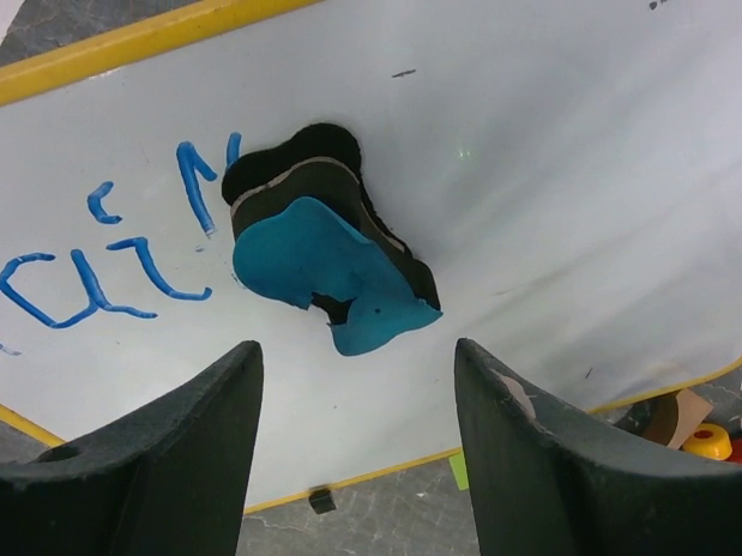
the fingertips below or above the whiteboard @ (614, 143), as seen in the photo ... below
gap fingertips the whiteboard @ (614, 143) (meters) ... 0.102
